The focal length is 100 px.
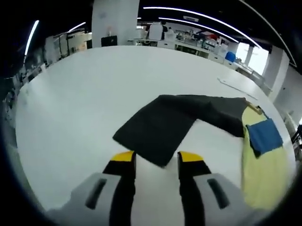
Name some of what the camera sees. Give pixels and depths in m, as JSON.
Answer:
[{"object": "white bench", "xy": [85, 94], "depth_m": 0.218}, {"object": "dark sleeve", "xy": [160, 126], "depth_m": 0.171}]

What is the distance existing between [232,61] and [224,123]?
8.947 feet

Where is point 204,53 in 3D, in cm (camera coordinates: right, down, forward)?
(127.4, -152.4, 206.7)

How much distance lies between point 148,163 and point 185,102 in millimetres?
138

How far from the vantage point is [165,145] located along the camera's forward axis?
14.6 cm

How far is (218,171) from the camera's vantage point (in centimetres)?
11.3

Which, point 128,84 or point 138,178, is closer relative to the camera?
point 138,178

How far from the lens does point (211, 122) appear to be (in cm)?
18.6

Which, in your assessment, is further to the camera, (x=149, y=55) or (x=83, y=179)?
(x=149, y=55)

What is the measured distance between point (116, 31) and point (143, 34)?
0.69 m

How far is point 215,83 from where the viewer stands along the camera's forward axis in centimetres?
35.5

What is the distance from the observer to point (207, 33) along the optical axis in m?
4.00

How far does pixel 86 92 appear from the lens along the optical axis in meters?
0.22

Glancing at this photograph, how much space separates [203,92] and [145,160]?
254mm

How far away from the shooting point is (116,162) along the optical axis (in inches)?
3.30

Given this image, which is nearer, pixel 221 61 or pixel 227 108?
pixel 227 108

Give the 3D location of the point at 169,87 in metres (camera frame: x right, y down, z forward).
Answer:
(0.040, -0.068, 0.272)

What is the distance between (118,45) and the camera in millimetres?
1958
